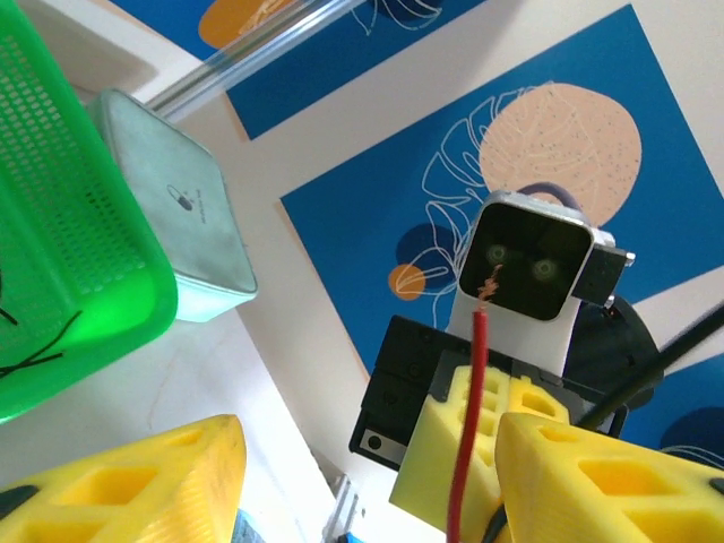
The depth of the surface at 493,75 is 27.4 in.
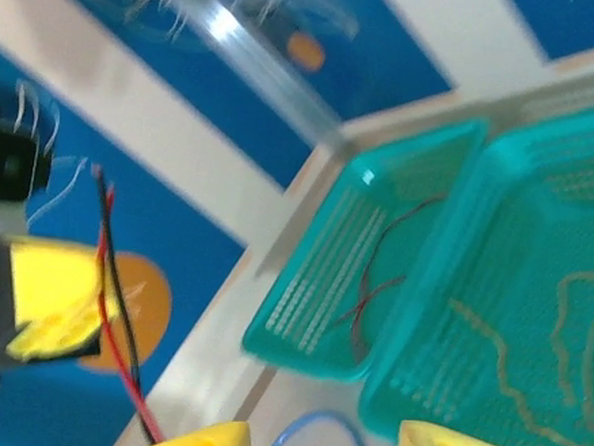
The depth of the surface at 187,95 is 31.2 in.
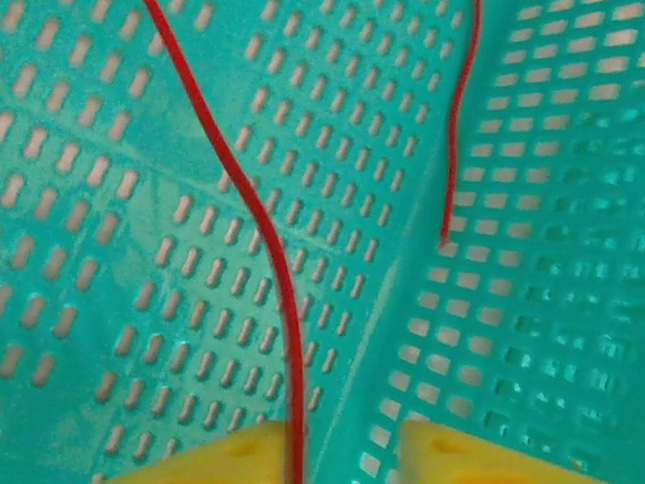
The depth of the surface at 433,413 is 6.7 in.
